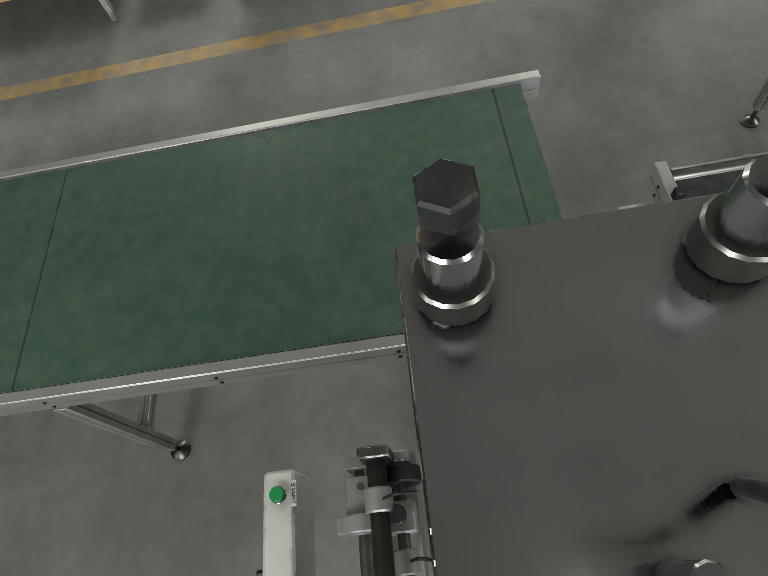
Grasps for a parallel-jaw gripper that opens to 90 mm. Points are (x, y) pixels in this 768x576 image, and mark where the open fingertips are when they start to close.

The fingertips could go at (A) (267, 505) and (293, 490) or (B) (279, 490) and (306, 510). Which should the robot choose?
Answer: A

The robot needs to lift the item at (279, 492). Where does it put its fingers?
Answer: [[274, 508], [284, 481]]

